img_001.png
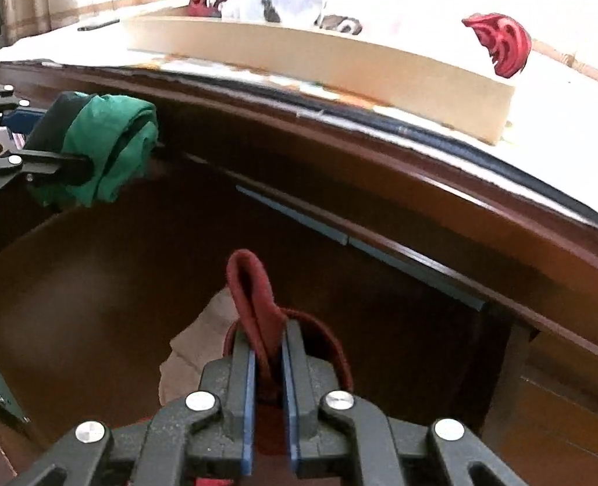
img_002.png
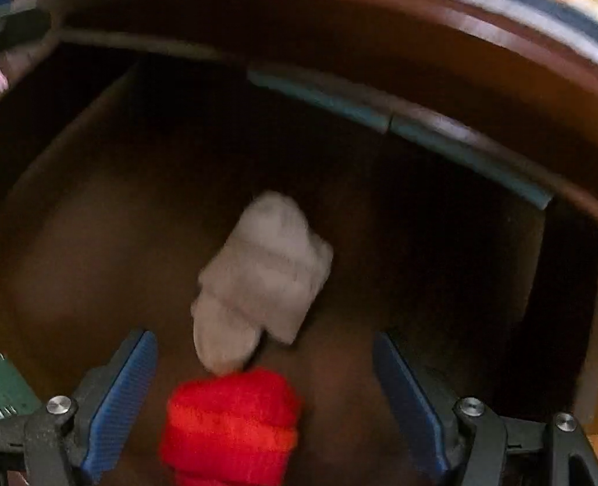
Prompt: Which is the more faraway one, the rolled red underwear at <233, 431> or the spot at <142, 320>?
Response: the spot at <142, 320>

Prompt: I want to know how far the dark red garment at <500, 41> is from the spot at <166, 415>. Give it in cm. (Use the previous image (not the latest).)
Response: ~25.0 cm

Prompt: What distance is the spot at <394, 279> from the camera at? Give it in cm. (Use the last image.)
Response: ~19.0 cm

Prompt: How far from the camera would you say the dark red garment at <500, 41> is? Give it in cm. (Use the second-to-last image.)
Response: ~17.3 cm

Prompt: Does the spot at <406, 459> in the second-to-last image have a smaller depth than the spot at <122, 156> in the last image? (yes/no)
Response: yes

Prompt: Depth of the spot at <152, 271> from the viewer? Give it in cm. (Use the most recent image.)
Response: ~19.5 cm

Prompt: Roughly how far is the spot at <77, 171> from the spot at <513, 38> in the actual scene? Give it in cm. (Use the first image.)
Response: ~27.2 cm

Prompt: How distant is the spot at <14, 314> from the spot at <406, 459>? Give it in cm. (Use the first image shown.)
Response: ~28.0 cm

